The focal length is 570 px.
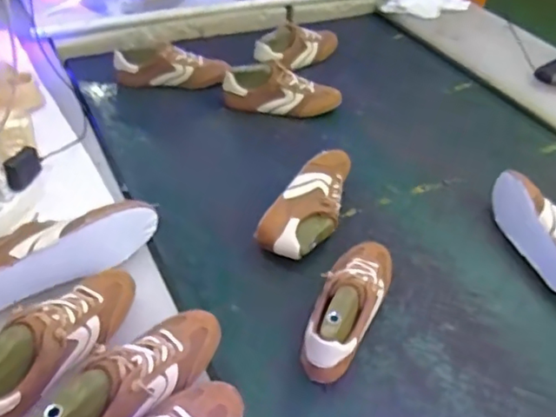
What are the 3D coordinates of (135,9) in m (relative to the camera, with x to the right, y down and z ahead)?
(-0.334, -0.469, 1.340)

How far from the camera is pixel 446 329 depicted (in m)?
0.772

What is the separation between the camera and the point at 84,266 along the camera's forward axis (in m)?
0.721

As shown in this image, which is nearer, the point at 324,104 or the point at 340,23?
the point at 324,104

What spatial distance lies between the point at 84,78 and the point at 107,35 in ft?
0.366

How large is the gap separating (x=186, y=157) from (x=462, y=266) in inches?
19.87

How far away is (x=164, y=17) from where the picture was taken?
1.344m

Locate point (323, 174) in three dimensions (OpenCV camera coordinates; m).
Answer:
(0.073, -0.055, 0.908)

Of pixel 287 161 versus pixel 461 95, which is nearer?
pixel 287 161

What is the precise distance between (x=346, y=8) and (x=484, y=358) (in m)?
1.100

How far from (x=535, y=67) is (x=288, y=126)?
1.917ft

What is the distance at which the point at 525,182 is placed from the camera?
91.4 centimetres

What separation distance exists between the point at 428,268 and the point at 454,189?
21.7 centimetres

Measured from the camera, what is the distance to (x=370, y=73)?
1.331m

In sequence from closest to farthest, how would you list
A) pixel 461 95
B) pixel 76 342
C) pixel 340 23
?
pixel 76 342, pixel 461 95, pixel 340 23

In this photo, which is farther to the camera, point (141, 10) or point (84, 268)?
point (141, 10)

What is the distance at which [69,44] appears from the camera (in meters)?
1.278

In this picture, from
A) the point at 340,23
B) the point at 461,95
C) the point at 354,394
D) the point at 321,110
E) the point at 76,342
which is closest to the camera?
the point at 76,342

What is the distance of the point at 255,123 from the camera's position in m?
1.135

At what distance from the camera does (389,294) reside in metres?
0.810

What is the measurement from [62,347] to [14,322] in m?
0.055

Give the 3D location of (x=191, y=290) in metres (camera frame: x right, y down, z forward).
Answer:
(-0.119, 0.113, 0.786)

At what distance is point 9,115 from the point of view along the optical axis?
859 mm
